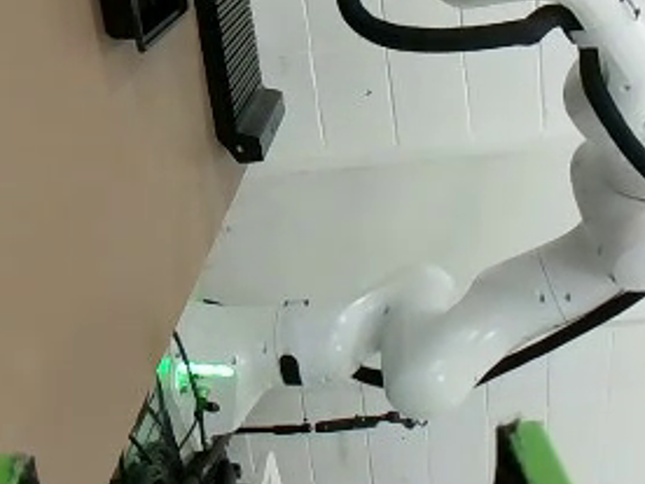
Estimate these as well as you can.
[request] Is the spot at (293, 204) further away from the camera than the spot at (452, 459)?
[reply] no
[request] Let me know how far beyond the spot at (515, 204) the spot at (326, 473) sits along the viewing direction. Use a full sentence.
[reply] Subtracting the depth of the spot at (515, 204) from that of the spot at (326, 473) gives 0.5 m.
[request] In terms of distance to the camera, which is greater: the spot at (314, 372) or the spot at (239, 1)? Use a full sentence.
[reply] Depth comparison of the spot at (314, 372) and the spot at (239, 1): the farther is the spot at (314, 372).
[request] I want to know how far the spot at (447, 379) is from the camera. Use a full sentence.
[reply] The camera sees the spot at (447, 379) at a depth of 1.0 m.
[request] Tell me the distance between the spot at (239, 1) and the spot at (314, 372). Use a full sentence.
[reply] The spot at (239, 1) and the spot at (314, 372) sit about 0.5 m from each other.
